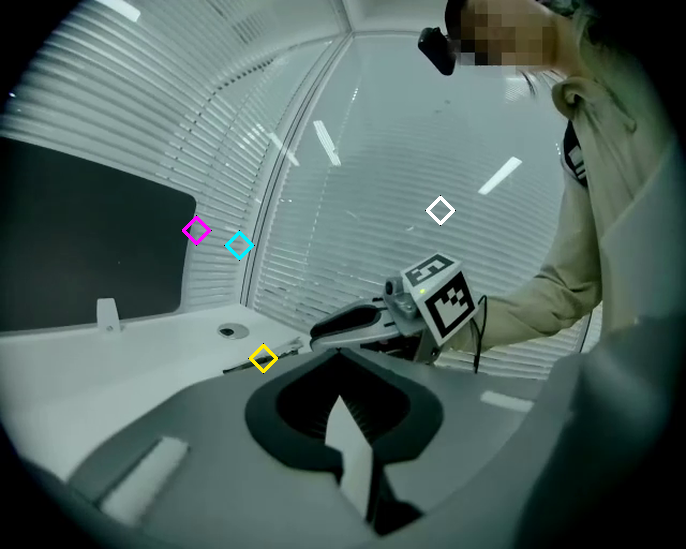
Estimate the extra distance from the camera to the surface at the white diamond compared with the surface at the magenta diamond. Taking the surface at the magenta diamond as the reference, the surface at the white diamond is farther away by 6.8 cm.
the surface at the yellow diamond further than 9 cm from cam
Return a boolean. true
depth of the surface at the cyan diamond In this image, the depth of the surface at the cyan diamond is roughly 43.1 cm.
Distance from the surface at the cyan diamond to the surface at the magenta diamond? A straight line from the surface at the magenta diamond to the surface at the cyan diamond would be 14.1 cm long.
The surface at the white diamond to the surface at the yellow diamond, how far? Measured in 3D, the distance from the surface at the white diamond to the surface at the yellow diamond is 49.6 cm.
